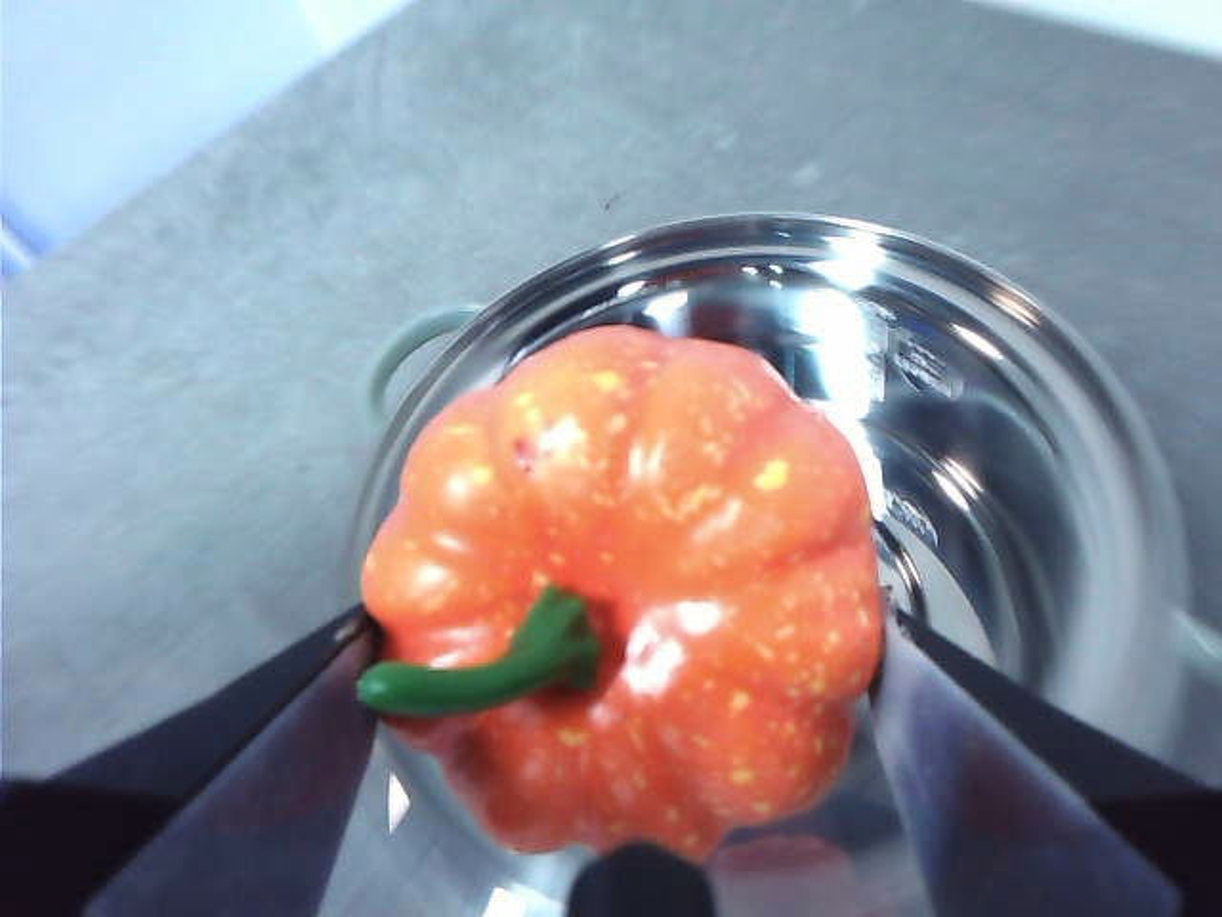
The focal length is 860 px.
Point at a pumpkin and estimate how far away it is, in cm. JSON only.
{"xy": [669, 518], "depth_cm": 11.9}
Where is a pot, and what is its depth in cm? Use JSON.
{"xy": [1012, 461], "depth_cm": 27.5}
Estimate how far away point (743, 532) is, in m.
0.117
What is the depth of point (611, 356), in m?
0.131
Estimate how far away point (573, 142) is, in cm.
61.6
